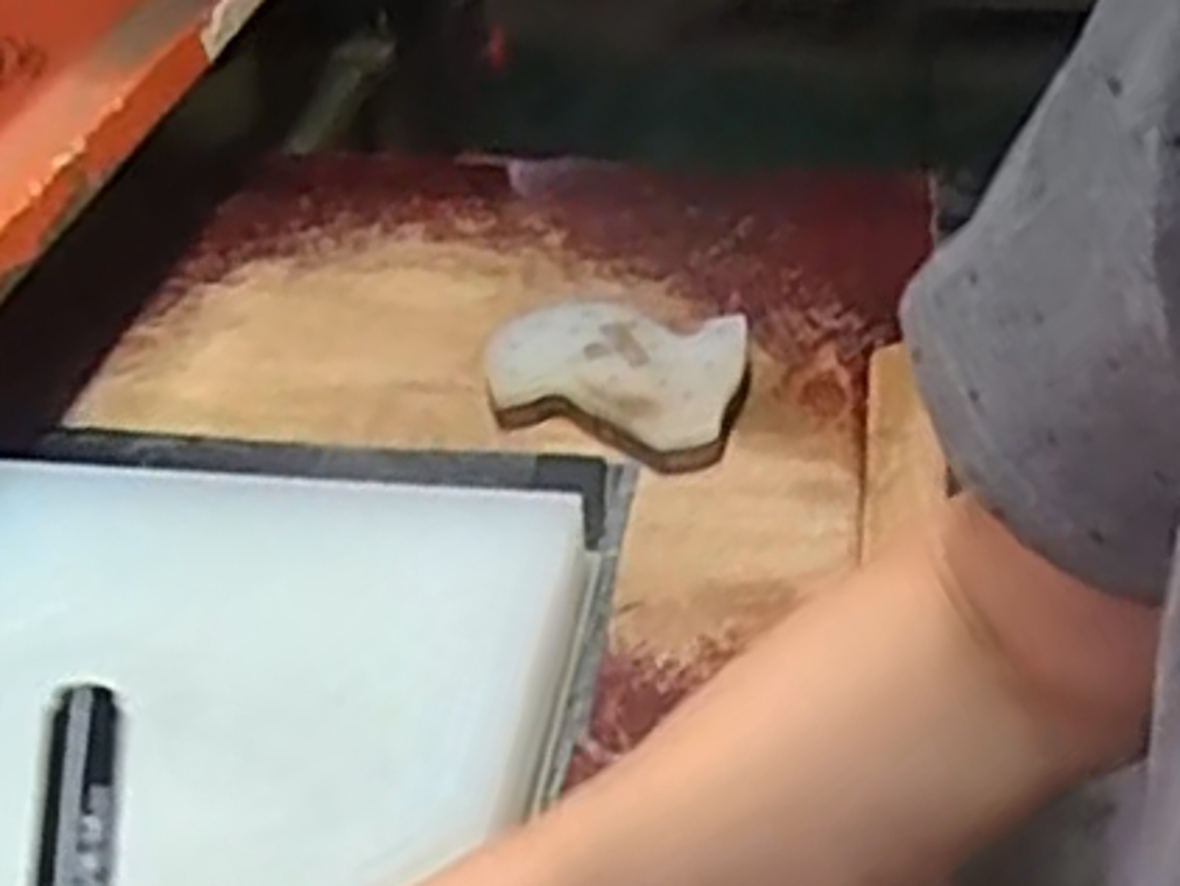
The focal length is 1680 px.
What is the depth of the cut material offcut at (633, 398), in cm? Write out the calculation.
Endpoints: (482, 369), (745, 396)
Actual size ≈ 12.2 cm
Size in the image = sqrt((745 - 482)^2 + (396 - 369)^2) = 264 px
Depth = focal length * actual size / size in the image = 1680 * 12.2 / 264 = 77.6 cm
